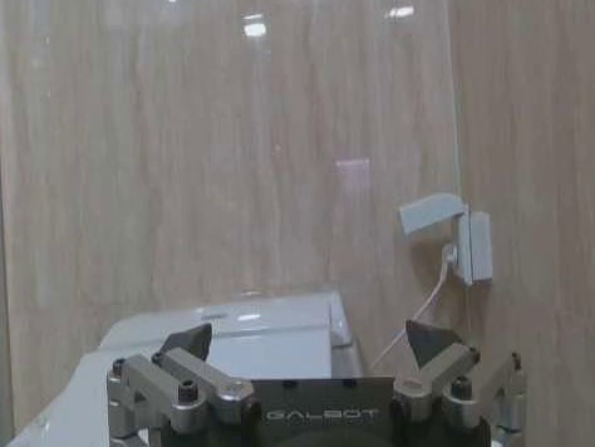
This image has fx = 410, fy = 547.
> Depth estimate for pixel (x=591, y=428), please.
about 17.6in
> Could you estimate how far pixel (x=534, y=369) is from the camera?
about 22.7in
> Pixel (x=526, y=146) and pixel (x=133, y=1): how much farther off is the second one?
about 14.6in
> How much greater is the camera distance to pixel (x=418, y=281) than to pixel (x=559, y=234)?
about 14.4in
